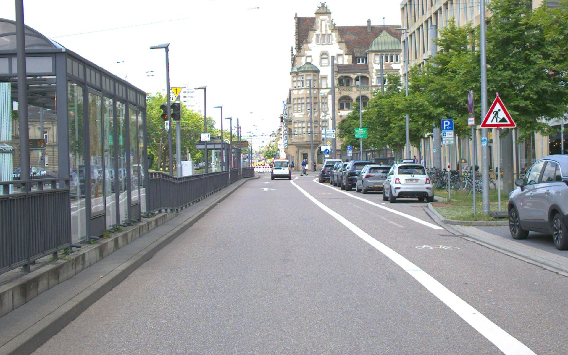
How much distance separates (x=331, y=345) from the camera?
27.9ft

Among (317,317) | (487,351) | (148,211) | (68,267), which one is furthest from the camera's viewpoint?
(148,211)

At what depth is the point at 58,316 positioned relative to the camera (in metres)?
9.22

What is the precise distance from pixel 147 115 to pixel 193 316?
10.1 metres

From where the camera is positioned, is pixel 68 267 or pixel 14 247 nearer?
pixel 14 247

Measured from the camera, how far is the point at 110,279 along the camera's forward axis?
12.2m

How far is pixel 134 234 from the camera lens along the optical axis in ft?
54.4

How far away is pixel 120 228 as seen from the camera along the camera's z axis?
1674cm

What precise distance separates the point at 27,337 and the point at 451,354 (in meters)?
3.41

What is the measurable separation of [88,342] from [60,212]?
3.53 m

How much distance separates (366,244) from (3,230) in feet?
34.6

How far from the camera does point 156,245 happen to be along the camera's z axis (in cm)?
1711

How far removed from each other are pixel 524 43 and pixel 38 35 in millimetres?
25121

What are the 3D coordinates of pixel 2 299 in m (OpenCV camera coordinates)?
(-2.43, 1.08, 8.79)

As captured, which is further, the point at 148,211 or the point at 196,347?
the point at 148,211

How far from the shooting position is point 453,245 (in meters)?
19.3

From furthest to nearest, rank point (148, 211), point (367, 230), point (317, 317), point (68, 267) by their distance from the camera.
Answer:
point (367, 230), point (148, 211), point (68, 267), point (317, 317)

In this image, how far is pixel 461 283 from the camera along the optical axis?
42.3 feet

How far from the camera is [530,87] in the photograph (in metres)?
36.0

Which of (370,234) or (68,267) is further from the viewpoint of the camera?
(370,234)

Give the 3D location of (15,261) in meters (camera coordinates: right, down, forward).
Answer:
(-2.58, 0.84, 9.79)

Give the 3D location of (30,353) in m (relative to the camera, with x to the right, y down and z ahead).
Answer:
(-1.92, 1.36, 7.72)

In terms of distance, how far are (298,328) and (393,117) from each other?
211 feet
